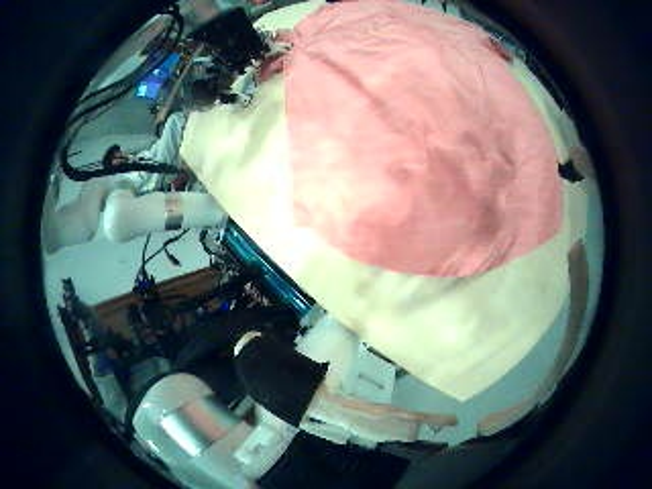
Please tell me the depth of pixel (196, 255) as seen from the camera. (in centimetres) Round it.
150
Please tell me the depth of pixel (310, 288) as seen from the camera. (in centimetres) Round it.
24
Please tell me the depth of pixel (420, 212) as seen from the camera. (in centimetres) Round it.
16
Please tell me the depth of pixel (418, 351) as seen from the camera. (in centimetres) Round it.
18
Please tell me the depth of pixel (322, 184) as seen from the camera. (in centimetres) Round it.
21
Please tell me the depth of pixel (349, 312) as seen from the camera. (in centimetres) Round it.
22
